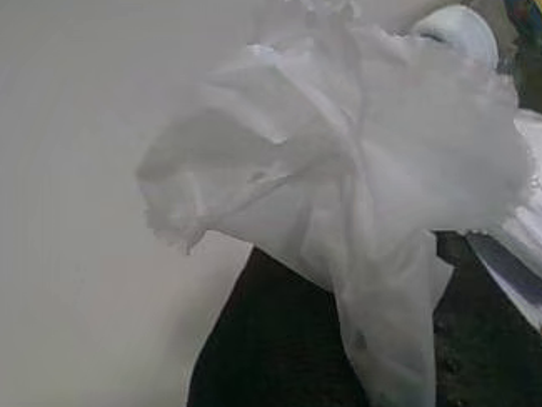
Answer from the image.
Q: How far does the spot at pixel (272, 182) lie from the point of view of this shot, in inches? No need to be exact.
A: Roughly 3 inches from the viewpoint.
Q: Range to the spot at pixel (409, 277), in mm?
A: About 64 millimetres.
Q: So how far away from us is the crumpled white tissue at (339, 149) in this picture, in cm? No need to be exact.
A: Its depth is about 7 centimetres.
